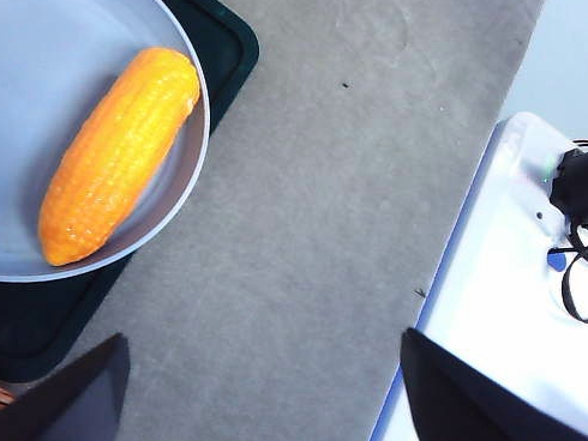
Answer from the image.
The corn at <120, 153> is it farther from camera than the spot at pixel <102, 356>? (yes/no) Yes.
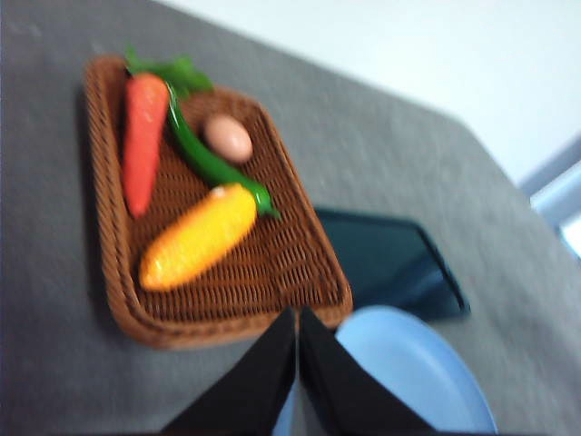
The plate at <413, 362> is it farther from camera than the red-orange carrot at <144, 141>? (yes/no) Yes.
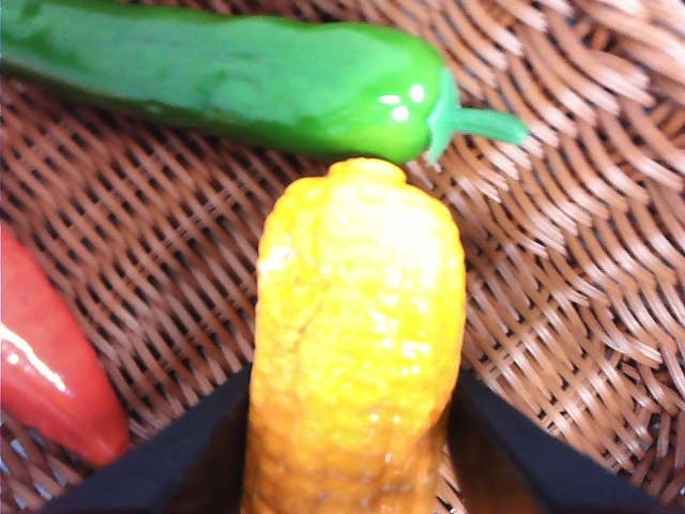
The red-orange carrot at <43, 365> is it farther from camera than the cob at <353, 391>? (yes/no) Yes.
